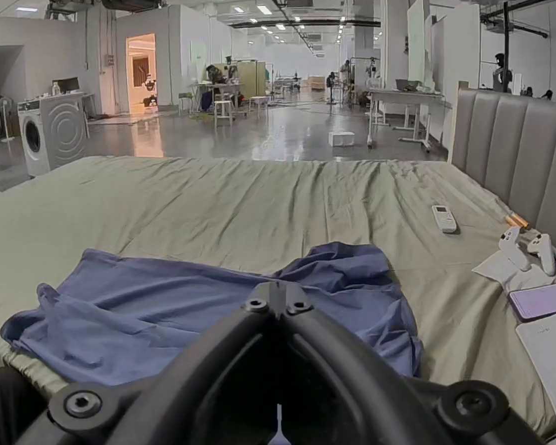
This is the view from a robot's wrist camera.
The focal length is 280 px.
Which object, pixel [88, 326] or pixel [98, 235], has more distance to the camera? Format: JSON
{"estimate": "pixel [98, 235]"}
camera to pixel [255, 253] longer than camera to pixel [245, 125]? Format: JSON
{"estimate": false}
How far away does pixel [433, 280] sit from the point where this was shot in m? Round it. Format: JSON
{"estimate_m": 0.50}
Is the separation between pixel [381, 8] and the camera under 10 meters? Format: JSON
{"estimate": true}
